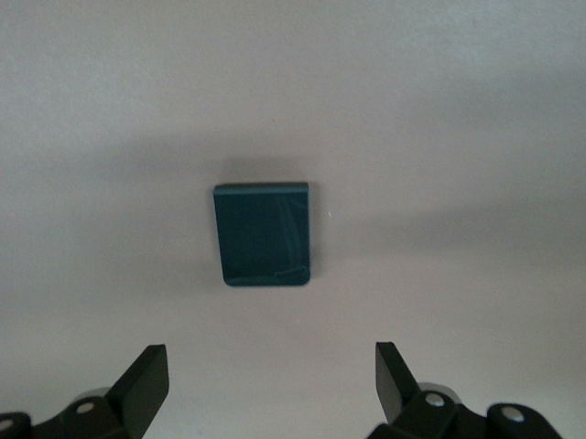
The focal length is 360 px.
Need to know how much deeper the phone located at x=264, y=234 is than the spot at x=97, y=404. No need to be exact. Answer: Roughly 0.16 m.
Which is closest to the camera between the spot at x=94, y=43 and the spot at x=466, y=239? Answer: The spot at x=94, y=43.
What's the camera depth reading for the spot at x=211, y=18? No need to be exact. Answer: Roughly 0.24 m.
How far apart are the spot at x=467, y=239 and the phone located at x=264, y=234 in real space, point to point? No need to be exact. Answer: Roughly 0.16 m.
Tell me how far into the scene the spot at x=139, y=59 sits, measured from the camera. No need to be exact. Answer: Roughly 0.25 m.
Let me know the depth of the spot at x=168, y=171. No need to be exact. Answer: Roughly 0.27 m.
Depth of the spot at x=467, y=239 from the viewer? No need to be exact. Answer: Roughly 0.28 m.
Distance between the spot at x=211, y=18 and the spot at x=94, y=43 please
No need to be exact. Answer: Roughly 0.08 m.
